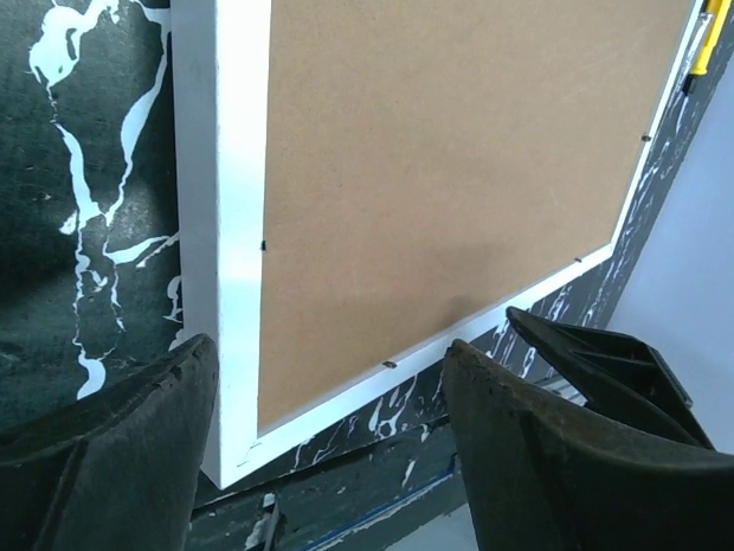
Q: Which is the more faraway one, point (109, 194) or point (509, 430)?
A. point (109, 194)
B. point (509, 430)
A: A. point (109, 194)
Q: Looking at this photo, is point (502, 226) or point (60, 497) farther from where the picture was taken?
A. point (60, 497)
B. point (502, 226)
A: B. point (502, 226)
Q: Which one is less deep in the scene, point (291, 328) or point (130, 463)?
A. point (130, 463)
B. point (291, 328)
A: A. point (130, 463)
Q: Find the depth of point (406, 55).
A. 0.122 m
B. 0.199 m
A: B. 0.199 m
Q: Length of the straight line joining point (406, 55) and point (509, 430)?
A. 0.310 m
B. 0.156 m
C. 0.613 m
A: B. 0.156 m
Q: How far does point (60, 497) sit from point (130, 463)? Measure in metres.
A: 0.021 m
